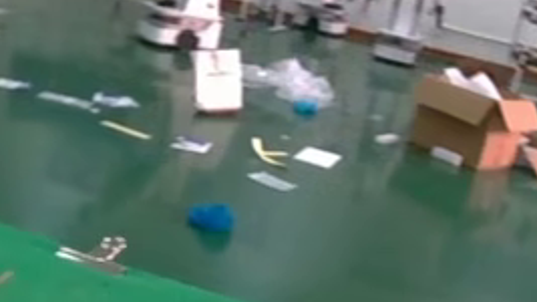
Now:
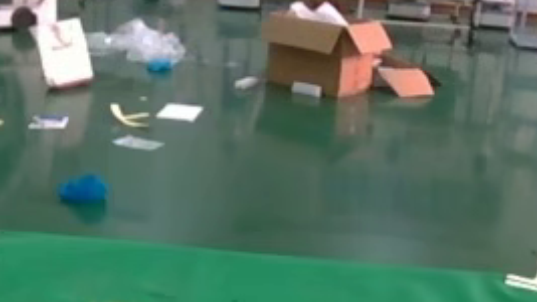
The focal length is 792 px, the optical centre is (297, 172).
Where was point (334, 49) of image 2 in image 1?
[482, 121]
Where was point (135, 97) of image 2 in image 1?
[277, 134]
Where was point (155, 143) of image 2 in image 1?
[288, 184]
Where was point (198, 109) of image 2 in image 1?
[335, 157]
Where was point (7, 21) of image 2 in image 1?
[171, 40]
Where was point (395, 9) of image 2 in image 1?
out of view
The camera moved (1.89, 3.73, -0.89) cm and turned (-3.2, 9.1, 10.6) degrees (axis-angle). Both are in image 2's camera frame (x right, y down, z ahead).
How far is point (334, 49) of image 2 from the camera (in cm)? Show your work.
Match in image 1: (482, 121)
Lens distortion: small
With the camera's turn undone = (482, 121) rotated by (3.2, -9.1, -10.6) degrees = (338, 57)
Disparity in y = 57 − 49 = 8 px, too small to triangulate
Estimated depth ≈ 425.0 cm
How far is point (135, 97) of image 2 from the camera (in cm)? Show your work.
Match in image 1: (277, 134)
Lens distortion: small
With the camera's turn undone = (277, 134) rotated by (3.2, -9.1, -10.6) degrees = (139, 105)
Disparity in y = 105 − 97 = 8 px, too small to triangulate
Estimated depth ≈ 406.8 cm
